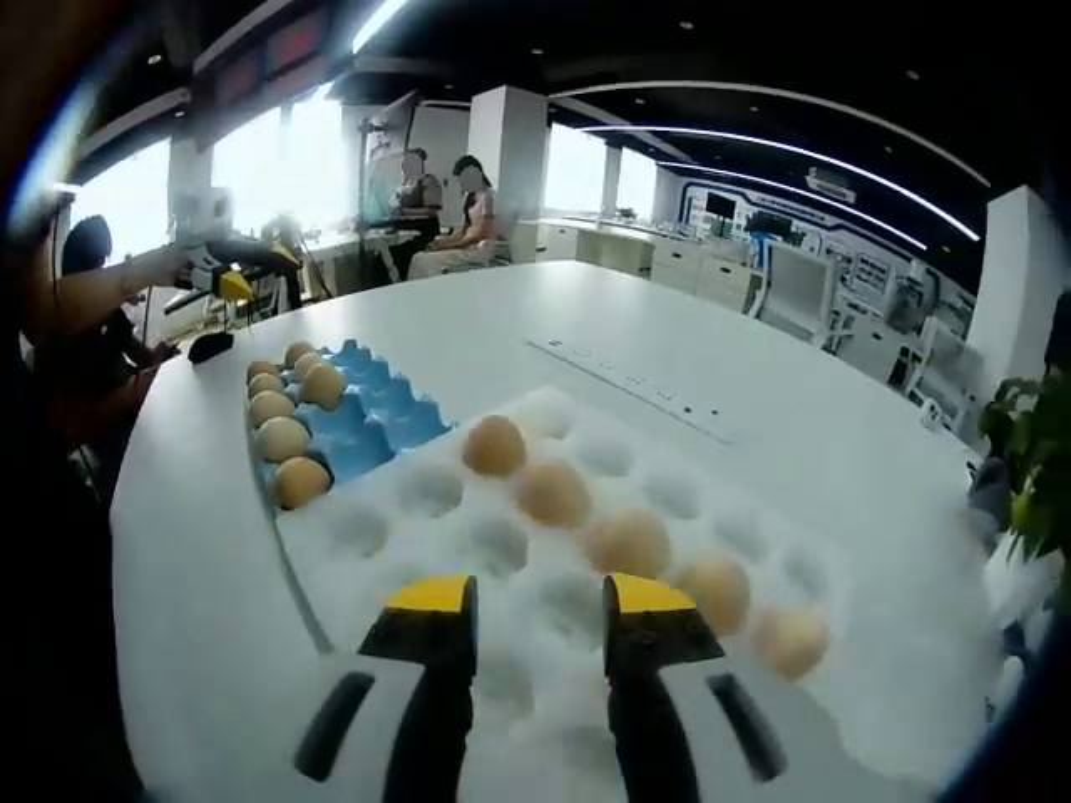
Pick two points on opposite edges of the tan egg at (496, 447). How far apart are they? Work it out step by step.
Actual size ≈ 3.7 cm
Edges: (474, 470), (516, 427)
Size in the image = √((516 − 474)² + (470 − 427)²) = 60 px
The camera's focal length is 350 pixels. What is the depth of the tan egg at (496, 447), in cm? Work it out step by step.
Distance = focal length × actual size / size in the image = 350 × 3.7 / 60 = 21.6 cm
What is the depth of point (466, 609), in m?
0.084
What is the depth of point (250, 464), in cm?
22.8
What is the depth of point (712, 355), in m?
0.489
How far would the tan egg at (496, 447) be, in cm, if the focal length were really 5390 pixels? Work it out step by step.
Distance = focal length × actual size / size in the image = 5390 × 3.7 / 60 = 332.4 cm
